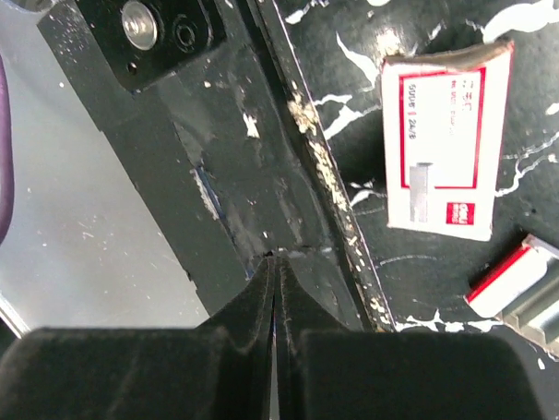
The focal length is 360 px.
> In this picture, how far from the camera is the spot at pixel column 469, row 164?
5.1 inches.
> What is the Euclidean distance between the spot at pixel column 532, row 133 and the spot at pixel column 469, row 164?
0.9 inches.
> Please give distance of the spot at pixel column 120, row 242 from the spot at pixel column 8, row 393.
10.6 inches.
> What depth does the camera see the spot at pixel column 173, row 254 at?
10.0 inches.
